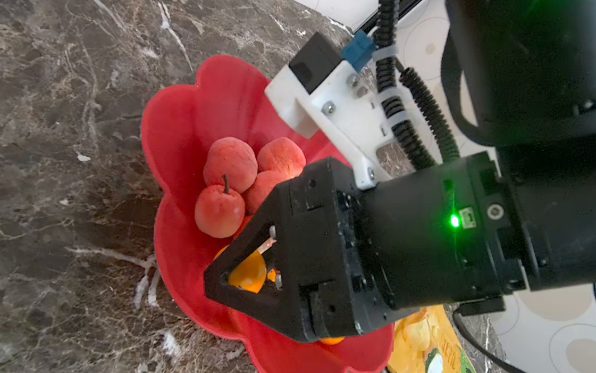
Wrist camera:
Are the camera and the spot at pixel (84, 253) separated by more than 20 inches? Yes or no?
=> no
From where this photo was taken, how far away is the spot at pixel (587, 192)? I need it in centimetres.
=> 11.5 centimetres
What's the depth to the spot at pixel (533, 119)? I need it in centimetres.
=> 10.4 centimetres
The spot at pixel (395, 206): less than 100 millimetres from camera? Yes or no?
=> no
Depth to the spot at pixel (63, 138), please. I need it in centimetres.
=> 22.5 centimetres
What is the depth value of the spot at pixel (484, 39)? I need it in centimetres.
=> 10.2 centimetres
